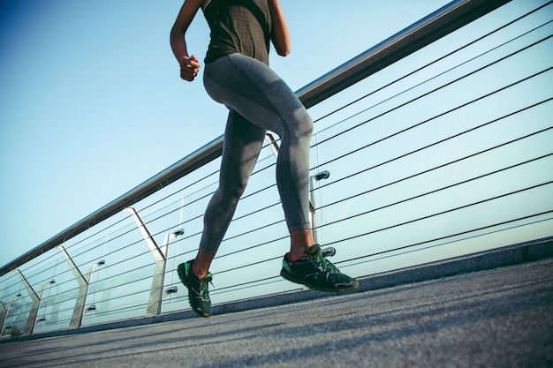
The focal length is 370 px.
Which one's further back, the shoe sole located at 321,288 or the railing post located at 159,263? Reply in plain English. The railing post is further.
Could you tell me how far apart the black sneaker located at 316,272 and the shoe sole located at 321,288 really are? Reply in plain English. Best guess: 0.05 metres.
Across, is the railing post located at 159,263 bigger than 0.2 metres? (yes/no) No
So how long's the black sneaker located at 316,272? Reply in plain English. Probably 0.26 metres.
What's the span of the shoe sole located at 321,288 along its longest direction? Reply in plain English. Estimated 0.25 metres.
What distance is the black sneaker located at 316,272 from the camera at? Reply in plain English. Somewhere near 1.23 metres.
